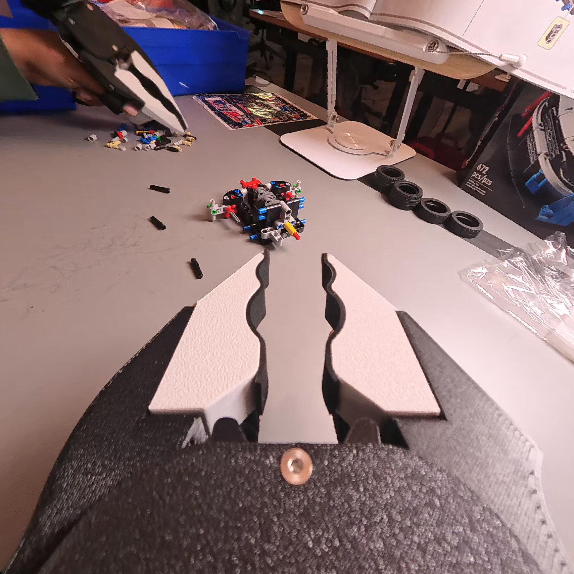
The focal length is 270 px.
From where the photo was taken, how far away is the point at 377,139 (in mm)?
494

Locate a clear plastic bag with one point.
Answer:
(547,306)

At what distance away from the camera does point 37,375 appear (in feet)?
0.606

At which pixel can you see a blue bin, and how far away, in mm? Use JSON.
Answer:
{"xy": [186, 51], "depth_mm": 484}

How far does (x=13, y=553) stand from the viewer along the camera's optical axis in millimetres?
135

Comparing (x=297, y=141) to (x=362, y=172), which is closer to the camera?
(x=362, y=172)

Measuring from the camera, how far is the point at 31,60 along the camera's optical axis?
12.68 inches

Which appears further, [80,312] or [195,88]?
[195,88]

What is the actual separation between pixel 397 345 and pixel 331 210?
288mm

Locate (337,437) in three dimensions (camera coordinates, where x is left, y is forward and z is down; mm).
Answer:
(-34, 178, 99)

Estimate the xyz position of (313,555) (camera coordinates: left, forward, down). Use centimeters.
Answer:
(-0.4, 4.1, 4.0)

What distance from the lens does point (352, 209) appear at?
1.149ft

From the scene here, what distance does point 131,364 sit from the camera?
0.076m

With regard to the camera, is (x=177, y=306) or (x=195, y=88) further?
(x=195, y=88)

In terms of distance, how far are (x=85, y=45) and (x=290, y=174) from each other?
0.888 ft

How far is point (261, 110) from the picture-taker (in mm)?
541

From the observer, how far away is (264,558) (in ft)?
0.134

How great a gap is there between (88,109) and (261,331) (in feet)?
1.649

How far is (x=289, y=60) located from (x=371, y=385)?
107.34 inches
